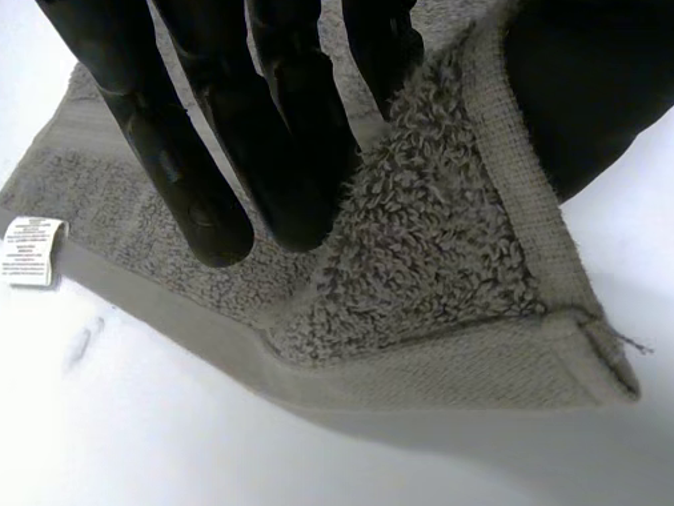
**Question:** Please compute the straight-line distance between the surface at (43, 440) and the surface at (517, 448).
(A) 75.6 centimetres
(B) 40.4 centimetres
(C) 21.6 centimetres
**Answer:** C

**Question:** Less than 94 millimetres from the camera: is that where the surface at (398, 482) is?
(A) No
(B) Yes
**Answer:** A

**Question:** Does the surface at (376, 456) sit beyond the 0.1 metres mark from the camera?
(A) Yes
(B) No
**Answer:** A

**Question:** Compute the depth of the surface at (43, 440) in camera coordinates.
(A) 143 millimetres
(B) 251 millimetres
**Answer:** B

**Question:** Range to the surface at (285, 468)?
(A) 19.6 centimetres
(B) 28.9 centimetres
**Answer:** A

